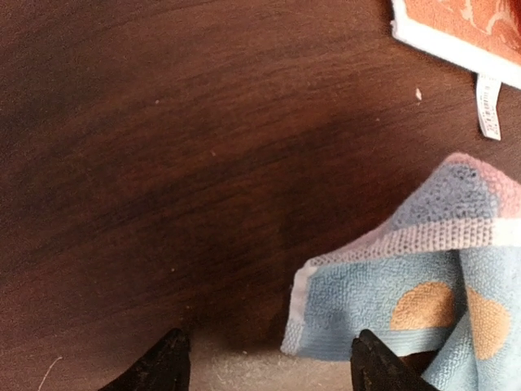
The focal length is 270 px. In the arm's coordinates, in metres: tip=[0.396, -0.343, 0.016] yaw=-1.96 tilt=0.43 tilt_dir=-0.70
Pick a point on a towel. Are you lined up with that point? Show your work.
Towel: pixel (431, 280)
Where the gripper would land: (268, 338)
Offset right in the image ≈ 0.067 m
Offset up in the image ≈ 0.021 m
Image right, in the arm's axes = (cos(yaw), sin(yaw)) = (cos(-1.96), sin(-1.96)) = (-0.379, -0.925)
Image up, in the arm's axes = (-sin(yaw), cos(yaw)) = (0.925, -0.379)
Move = offset right × image right + offset up × image up = 0.067 × (-0.379, -0.925) + 0.021 × (0.925, -0.379) = (-0.006, -0.070) m
New position = tip + move = (0.396, -0.343) + (-0.006, -0.070) = (0.390, -0.413) m
Distance to move = √((-0.006)² + (-0.070)²) = 0.070 m
Lined up (within 0.02 m)? 0.070 ≥ 0.02, so no
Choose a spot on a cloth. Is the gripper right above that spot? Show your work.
Cloth: pixel (475, 34)
Where the gripper would land: (268, 338)
Offset right in the image ≈ 0.105 m
Offset up in the image ≈ 0.140 m
Image right, in the arm's axes = (cos(yaw), sin(yaw)) = (cos(-1.96), sin(-1.96)) = (-0.379, -0.925)
Image up, in the arm's axes = (-sin(yaw), cos(yaw)) = (0.925, -0.379)
Move = offset right × image right + offset up × image up = 0.105 × (-0.379, -0.925) + 0.140 × (0.925, -0.379) = (0.090, -0.150) m
New position = tip + move = (0.396, -0.343) + (0.090, -0.150) = (0.486, -0.493) m
Distance to move = √(0.090² + (-0.150)²) = 0.175 m
Lined up (within 0.02 m)? 0.175 ≥ 0.02, so no
